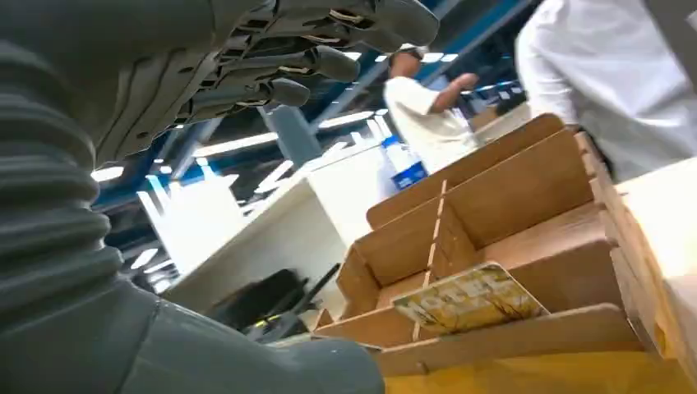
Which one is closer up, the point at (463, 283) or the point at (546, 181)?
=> The point at (463, 283) is closer to the camera.
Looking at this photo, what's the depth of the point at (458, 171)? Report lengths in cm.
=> The depth is 28.7 cm.
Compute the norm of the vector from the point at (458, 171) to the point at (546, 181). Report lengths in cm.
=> Looks like 6.8 cm.
